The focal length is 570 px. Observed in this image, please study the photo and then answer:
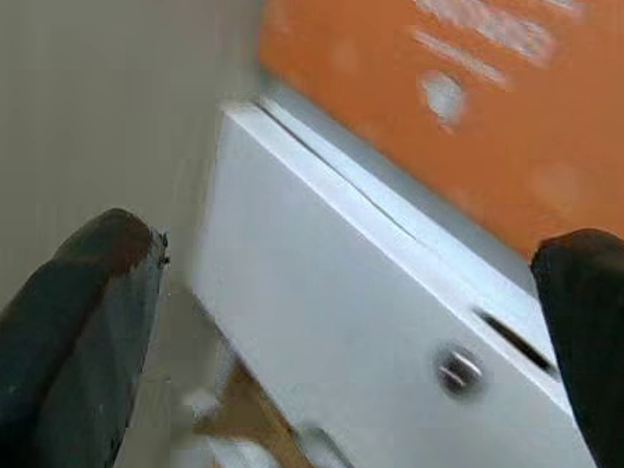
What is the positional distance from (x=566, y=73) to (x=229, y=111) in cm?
20.3

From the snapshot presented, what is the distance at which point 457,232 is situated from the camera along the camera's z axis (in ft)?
0.834

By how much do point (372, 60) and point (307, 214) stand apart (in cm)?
8.4

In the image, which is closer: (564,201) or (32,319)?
(32,319)

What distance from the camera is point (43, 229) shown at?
325 mm

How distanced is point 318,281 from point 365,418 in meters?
0.073

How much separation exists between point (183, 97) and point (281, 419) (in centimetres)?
23.4

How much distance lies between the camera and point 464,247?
25.0 cm

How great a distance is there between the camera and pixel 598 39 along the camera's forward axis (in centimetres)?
19.1

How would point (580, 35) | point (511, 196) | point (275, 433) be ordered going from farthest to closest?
point (275, 433) > point (511, 196) > point (580, 35)

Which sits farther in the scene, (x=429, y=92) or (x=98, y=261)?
(x=429, y=92)

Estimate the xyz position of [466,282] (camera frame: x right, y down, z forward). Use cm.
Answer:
(6.6, 2.1, 24.2)

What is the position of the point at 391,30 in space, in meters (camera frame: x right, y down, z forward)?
(0.037, -0.094, 0.257)

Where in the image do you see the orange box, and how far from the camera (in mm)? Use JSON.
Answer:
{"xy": [529, 59], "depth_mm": 210}

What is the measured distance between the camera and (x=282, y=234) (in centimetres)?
31.7

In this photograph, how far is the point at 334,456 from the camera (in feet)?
1.090

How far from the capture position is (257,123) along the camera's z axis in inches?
13.08

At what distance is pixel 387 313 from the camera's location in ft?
0.864
